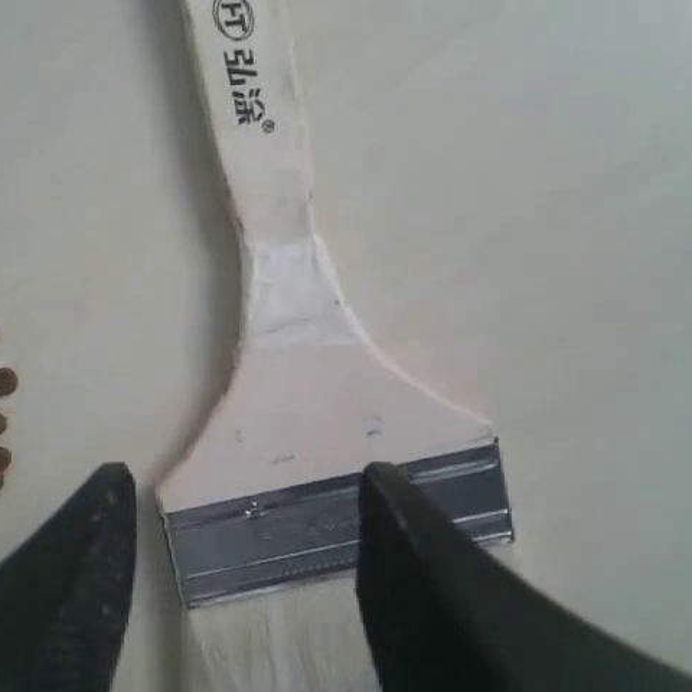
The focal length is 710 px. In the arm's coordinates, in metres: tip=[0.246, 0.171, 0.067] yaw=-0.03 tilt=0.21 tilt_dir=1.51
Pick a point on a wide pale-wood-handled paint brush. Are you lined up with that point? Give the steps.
Wide pale-wood-handled paint brush: at (257, 503)
Spot straight below the gripper: (243, 405)
Gap right in the image ≈ 0.004 m
Gap up in the image ≈ -0.027 m
Image right, in the arm's axes = (cos(yaw), sin(yaw)) = (cos(-0.03), sin(-0.03)) = (1.000, -0.030)
Image up, in the arm's axes = (-sin(yaw), cos(yaw)) = (0.030, 1.000)
Move = gap right * image right + gap up * image up = 0.004 * (1.000, -0.030) + (-0.027) * (0.030, 1.000) = (0.003, -0.027) m
New position = tip + move = (0.246, 0.171) + (0.003, -0.027) = (0.249, 0.144) m
Distance to move = sqrt(0.003^2 + (-0.027)^2) = 0.027 m
Lined up (within 0.02 m)? 0.027 >= 0.02, so no
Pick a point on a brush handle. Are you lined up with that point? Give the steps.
Brush handle: at (238, 36)
Spot straight below the gripper: (243, 405)
Gap right in the image ≈ -0.003 m
Gap up in the image ≈ 0.096 m
Image right, in the arm's axes = (cos(yaw), sin(yaw)) = (cos(-0.03), sin(-0.03)) = (1.000, -0.030)
Image up, in the arm's axes = (-sin(yaw), cos(yaw)) = (0.030, 1.000)
Move = gap right * image right + gap up * image up = -0.003 * (1.000, -0.030) + 0.096 * (0.030, 1.000) = (0.000, 0.096) m
New position = tip + move = (0.246, 0.171) + (0.000, 0.096) = (0.246, 0.267) m
Distance to move = sqrt(0.000^2 + 0.096^2) = 0.096 m
Lined up (within 0.02 m)? 0.096 >= 0.02, so no
